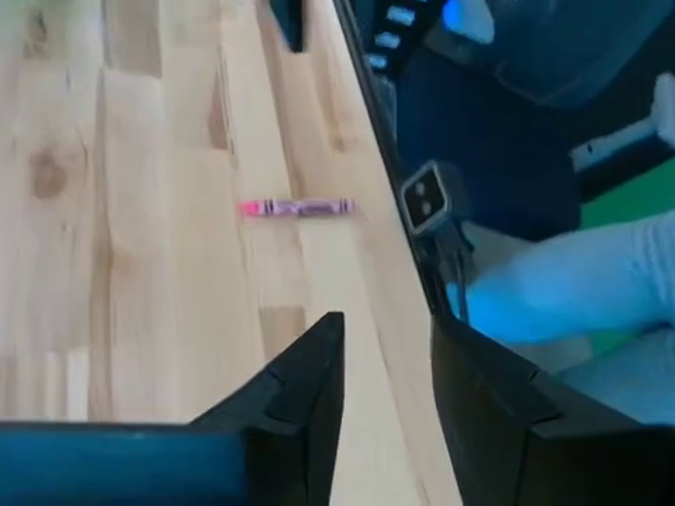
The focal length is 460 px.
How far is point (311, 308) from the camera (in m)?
0.31
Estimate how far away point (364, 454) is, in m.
0.28
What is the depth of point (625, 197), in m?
1.77
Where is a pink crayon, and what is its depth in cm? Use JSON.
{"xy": [301, 208], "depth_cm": 34.2}
